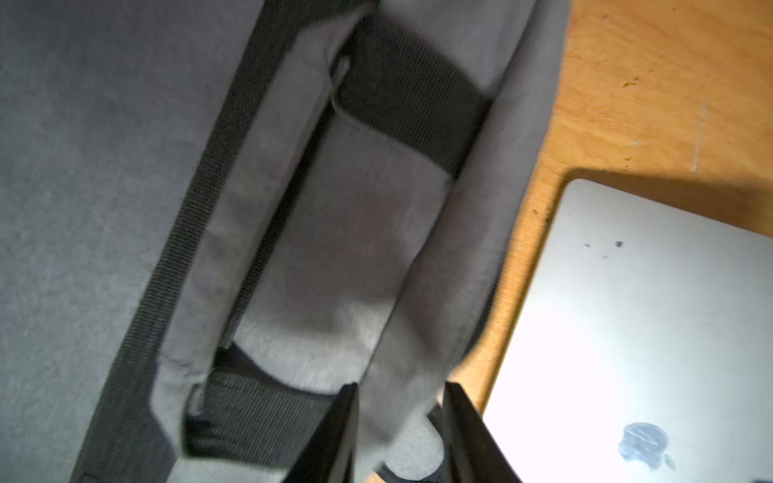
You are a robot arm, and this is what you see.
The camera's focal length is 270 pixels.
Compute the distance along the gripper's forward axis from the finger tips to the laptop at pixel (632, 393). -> It's 9 cm.
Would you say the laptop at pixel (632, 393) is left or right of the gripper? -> Looks like right.
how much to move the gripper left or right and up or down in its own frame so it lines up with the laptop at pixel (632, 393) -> You'd move 21 cm to the right and 12 cm down.
